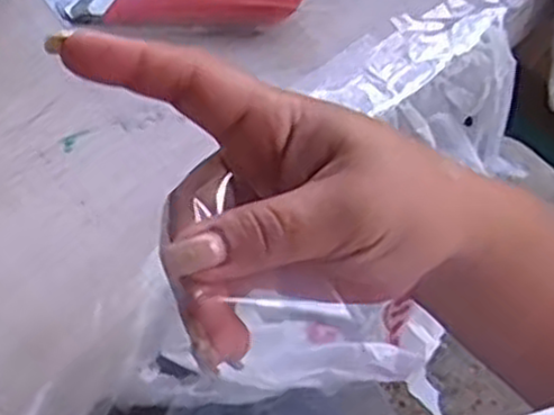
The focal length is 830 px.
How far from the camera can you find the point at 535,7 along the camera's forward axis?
60.8cm

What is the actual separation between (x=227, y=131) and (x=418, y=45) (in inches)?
11.27

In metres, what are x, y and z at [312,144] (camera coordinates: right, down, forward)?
(0.010, -0.020, 0.273)

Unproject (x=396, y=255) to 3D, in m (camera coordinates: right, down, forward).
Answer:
(0.036, 0.016, 0.272)

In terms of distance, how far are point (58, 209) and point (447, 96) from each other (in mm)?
259

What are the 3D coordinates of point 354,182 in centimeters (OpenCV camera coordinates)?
(2.2, -0.7, 26.1)

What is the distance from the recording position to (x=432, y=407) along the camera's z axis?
23.04 inches

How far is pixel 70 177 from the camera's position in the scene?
44.6 centimetres

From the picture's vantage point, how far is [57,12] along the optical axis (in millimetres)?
524

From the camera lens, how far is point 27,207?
432mm

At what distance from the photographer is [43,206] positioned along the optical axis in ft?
1.422

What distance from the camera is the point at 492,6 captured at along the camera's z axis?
1.862 feet

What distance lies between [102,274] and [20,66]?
0.161m

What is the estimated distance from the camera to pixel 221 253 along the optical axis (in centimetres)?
25.4

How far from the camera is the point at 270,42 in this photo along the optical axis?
530 mm

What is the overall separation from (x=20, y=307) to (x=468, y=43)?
321mm
